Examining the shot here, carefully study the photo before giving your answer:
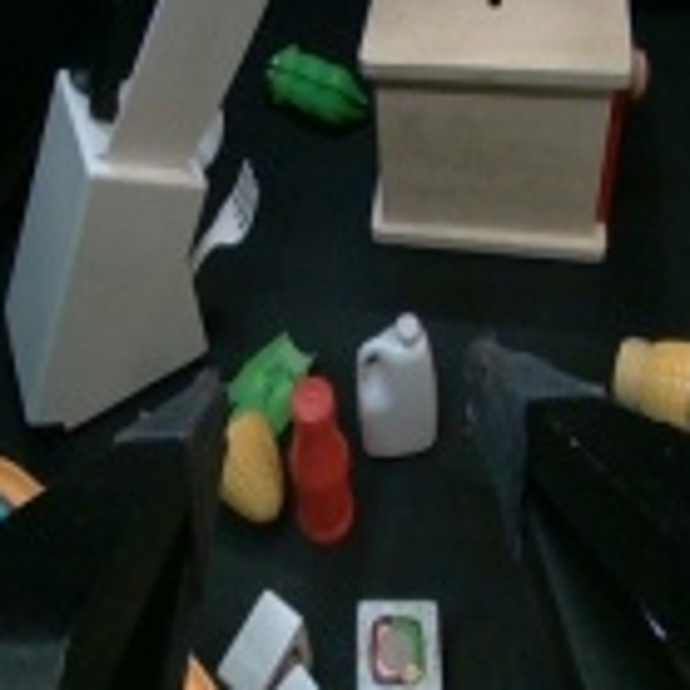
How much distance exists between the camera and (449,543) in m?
0.33

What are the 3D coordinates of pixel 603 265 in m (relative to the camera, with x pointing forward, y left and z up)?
(0.393, -0.130, 0.030)

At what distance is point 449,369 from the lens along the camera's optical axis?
0.37m

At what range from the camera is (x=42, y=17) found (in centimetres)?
48.1

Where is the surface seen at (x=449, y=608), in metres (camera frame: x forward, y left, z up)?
(0.317, -0.041, -0.078)

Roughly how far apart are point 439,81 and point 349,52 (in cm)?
15.9

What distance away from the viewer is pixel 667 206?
1.339ft

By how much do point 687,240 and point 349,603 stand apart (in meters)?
0.22

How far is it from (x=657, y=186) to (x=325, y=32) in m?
0.23

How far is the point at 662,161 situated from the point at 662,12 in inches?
4.33

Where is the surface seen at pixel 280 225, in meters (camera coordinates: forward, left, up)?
(0.431, 0.036, 0.050)

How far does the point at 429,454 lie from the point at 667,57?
0.847ft

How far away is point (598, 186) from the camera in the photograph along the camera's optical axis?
1.242 feet

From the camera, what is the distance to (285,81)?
1.545 feet

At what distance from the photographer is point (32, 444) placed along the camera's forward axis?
1.234 ft

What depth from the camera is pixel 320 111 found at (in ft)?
1.52

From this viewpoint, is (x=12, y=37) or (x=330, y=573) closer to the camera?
(x=330, y=573)

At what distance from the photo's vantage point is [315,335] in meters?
0.39

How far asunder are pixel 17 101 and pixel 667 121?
1.275 feet
